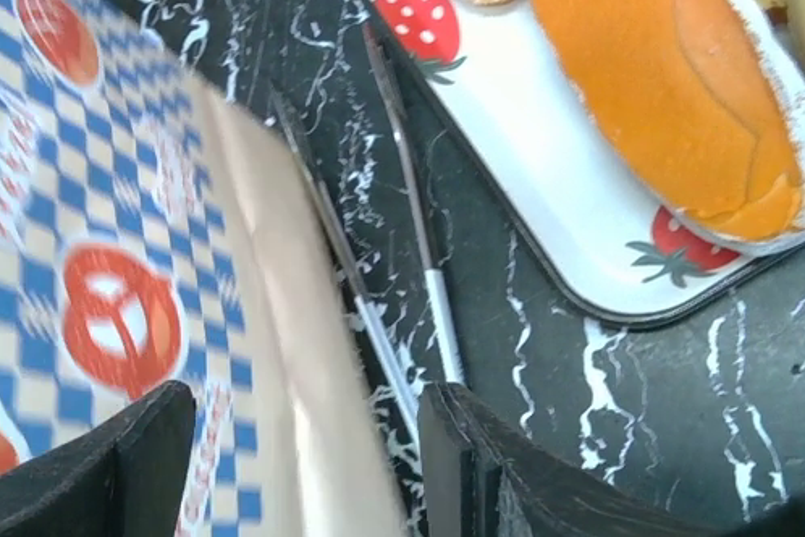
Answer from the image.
To slide the strawberry-print tray at (640, 270) away from the centre of the photo, which side of it should you push on, right or left?
left
To back away from the long orange loaf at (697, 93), should the gripper move toward the right or left side of the image?
left
Of right or left, which half of the picture lacks the long orange loaf?
left
